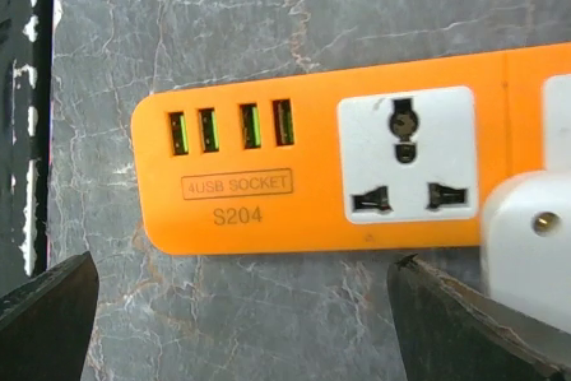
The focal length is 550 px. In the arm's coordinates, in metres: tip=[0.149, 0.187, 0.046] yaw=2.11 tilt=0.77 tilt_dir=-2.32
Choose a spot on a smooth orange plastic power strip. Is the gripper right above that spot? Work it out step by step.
Smooth orange plastic power strip: at (236, 200)
Going straight down, the gripper lands at: (251, 255)
Offset right in the image: about -0.005 m
Offset up in the image: about 0.016 m
Image right, in the arm's axes = (cos(yaw), sin(yaw)) = (cos(2.11), sin(2.11)) = (-0.513, 0.858)
Image up, in the arm's axes = (-sin(yaw), cos(yaw)) = (-0.858, -0.513)
Move = offset right * image right + offset up * image up = -0.005 * (-0.513, 0.858) + 0.016 * (-0.858, -0.513) = (-0.011, -0.012) m
Goal = tip + move = (0.149, 0.187) + (-0.011, -0.012) = (0.138, 0.175) m
Distance to move = sqrt((-0.011)^2 + (-0.012)^2) = 0.016 m
Lined up (within 0.02 m)? 0.016 < 0.02, so yes
